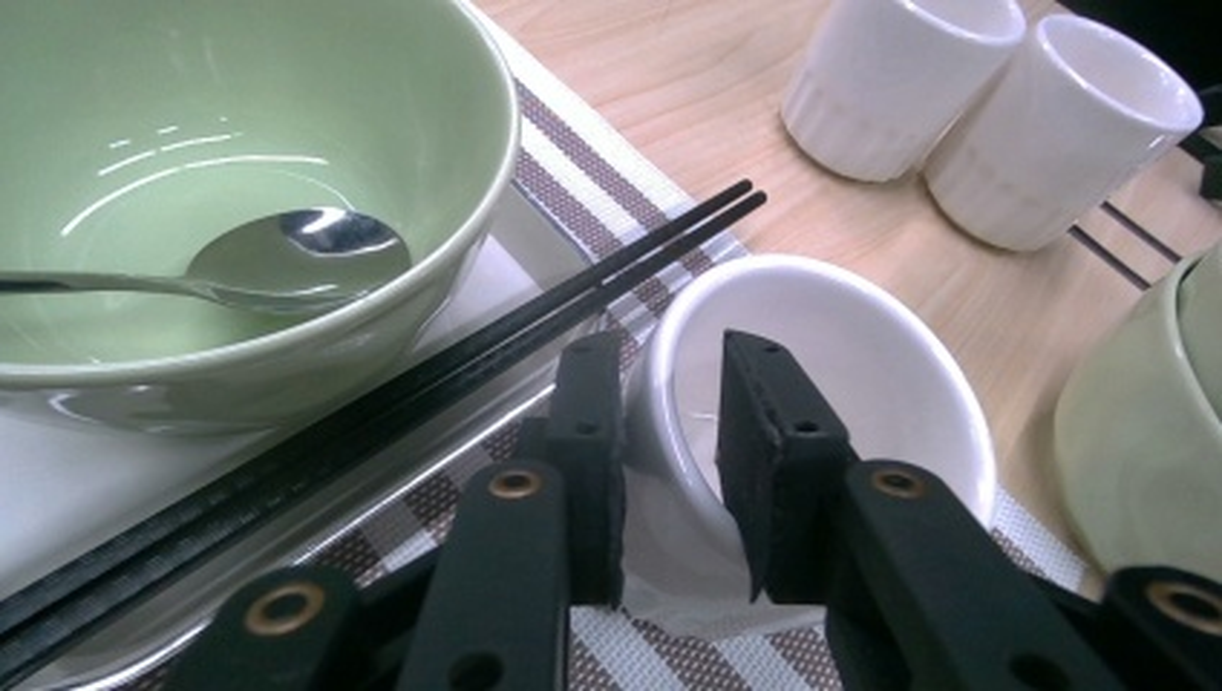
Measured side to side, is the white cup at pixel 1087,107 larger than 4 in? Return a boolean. False
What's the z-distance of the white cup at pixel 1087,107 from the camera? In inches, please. 8.0 in
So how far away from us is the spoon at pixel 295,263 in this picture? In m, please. 0.144 m
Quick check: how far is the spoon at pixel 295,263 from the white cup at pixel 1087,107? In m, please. 0.244 m
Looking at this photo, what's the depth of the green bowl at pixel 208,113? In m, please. 0.157 m
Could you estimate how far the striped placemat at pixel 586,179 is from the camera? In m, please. 0.218 m
